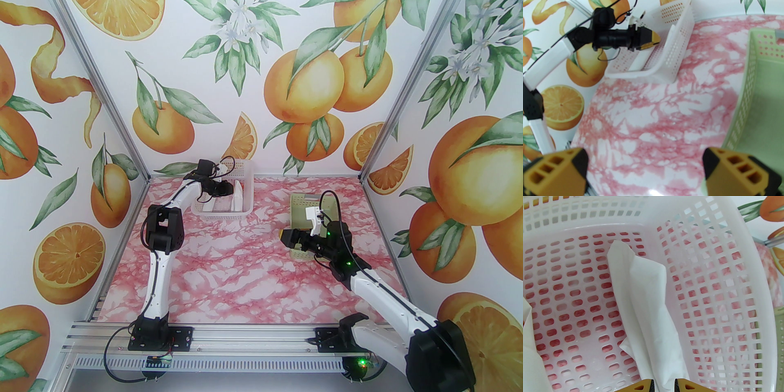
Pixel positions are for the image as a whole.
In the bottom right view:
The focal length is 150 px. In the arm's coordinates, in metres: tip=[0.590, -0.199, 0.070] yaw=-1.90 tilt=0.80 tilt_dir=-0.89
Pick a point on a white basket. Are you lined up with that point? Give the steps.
White basket: pixel (762, 319)
Spot straight below the gripper: (627, 364)
Error right in the image ~ 0.085 m
Error up in the image ~ 0.040 m
Image right, in the arm's axes = (cos(yaw), sin(yaw)) = (cos(-1.90), sin(-1.90)) = (-0.323, -0.946)
Image up, in the arm's axes = (-sin(yaw), cos(yaw)) = (0.946, -0.323)
Move = error right * image right + error up * image up = 0.085 * (-0.323, -0.946) + 0.040 * (0.946, -0.323) = (0.010, -0.093) m
New position = tip + move = (0.590, -0.199) + (0.010, -0.093) = (0.600, -0.292) m
Distance to move = sqrt(0.010**2 + (-0.093)**2) = 0.094 m
Lined up (within 0.02 m)? 0.094 >= 0.02, so no
